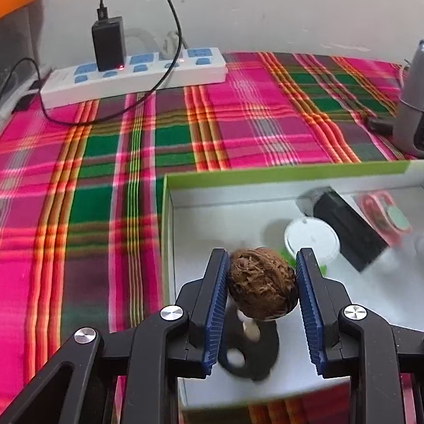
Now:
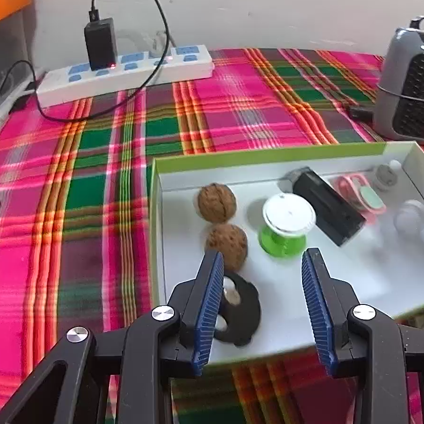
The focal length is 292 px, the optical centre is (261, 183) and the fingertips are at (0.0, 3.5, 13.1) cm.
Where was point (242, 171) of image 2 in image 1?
[259, 188]
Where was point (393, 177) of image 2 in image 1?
[414, 198]
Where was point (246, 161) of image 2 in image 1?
[264, 178]
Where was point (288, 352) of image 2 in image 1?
[307, 391]
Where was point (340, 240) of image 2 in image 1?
[361, 266]
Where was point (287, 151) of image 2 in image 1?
[306, 167]
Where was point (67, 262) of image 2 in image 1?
[71, 281]
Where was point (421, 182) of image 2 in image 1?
out of view
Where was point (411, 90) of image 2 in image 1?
out of view
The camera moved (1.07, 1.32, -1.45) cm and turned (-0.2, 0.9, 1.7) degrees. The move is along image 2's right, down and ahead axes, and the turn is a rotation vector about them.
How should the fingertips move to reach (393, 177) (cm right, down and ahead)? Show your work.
Same point in image 1: (414, 198)
Lens distortion: too large to triangulate
Depth by eye ≈ 24.3 cm
Right of the camera ≈ 11.8 cm
Down from the camera ≈ -0.5 cm
From the fingertips = (right, down, depth) - fingertips = (11.8, -0.5, 24.3) - (0.0, 3.5, 13.1) = (11.8, -4.0, 11.2) cm
Between the fingers? no
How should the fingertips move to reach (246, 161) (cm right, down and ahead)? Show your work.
Same point in image 1: (264, 178)
Lens distortion: small
With the camera's turn undone = (264, 178) rotated by (0.2, -0.9, -1.7) degrees = (259, 177)
Disparity in y = 177 - 161 = 16 px
Pixels from centre = 177 - 183 = -6 px
Depth = (focal length * move down - pixels from centre * move ahead) / disparity = (292 * 1.32 - (-6) * (-1.45)) / 16 = (385.44 - 8.7) / 16 = 376.74 / 16 = 23.5 cm
Right of the camera = (x - centre x) * depth / focal length = (246 - 261) * 23.5 / 292 = -1.2 cm
Down from the camera = (y - centre y) * depth / focal length = (161 - 183) * 23.5 / 292 = -1.8 cm
From the fingertips = (right, down, depth) - fingertips = (-1.2, -1.8, 23.5) - (0.0, 3.5, 13.1) = (-1.2, -5.3, 10.4) cm
Between the fingers? no
